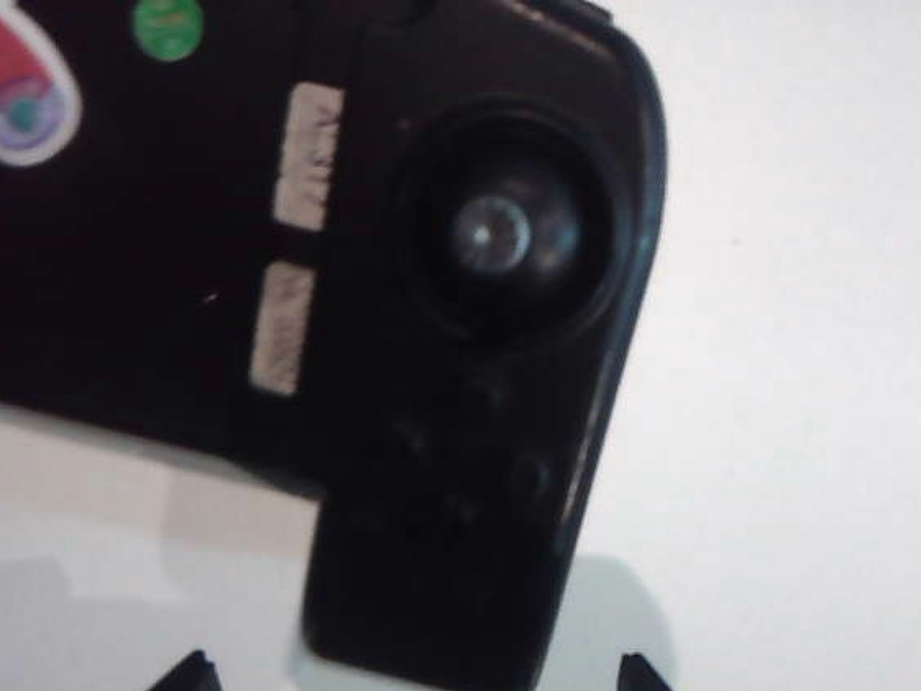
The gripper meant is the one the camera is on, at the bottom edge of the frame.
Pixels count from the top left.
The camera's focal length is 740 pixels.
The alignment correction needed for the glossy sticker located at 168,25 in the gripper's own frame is 40 mm left and 70 mm up.
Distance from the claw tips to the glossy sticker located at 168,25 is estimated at 100 mm.
